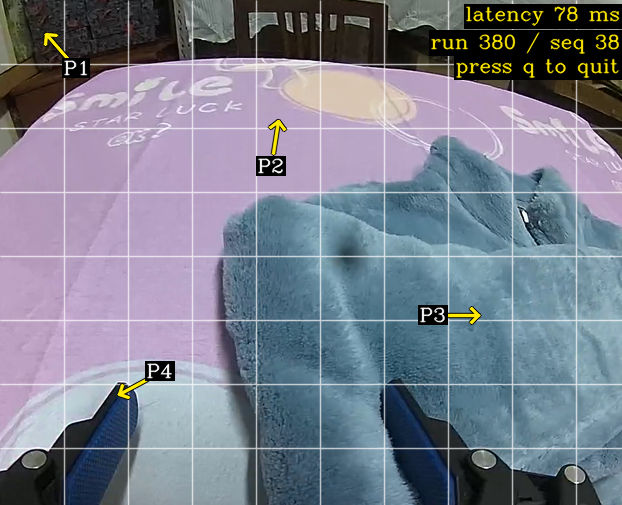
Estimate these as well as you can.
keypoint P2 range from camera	12.2 in.
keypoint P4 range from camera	3.8 in.
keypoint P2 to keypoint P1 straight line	47.7 in.
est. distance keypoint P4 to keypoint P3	5.2 in.
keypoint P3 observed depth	5.0 in.
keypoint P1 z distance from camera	32.4 in.
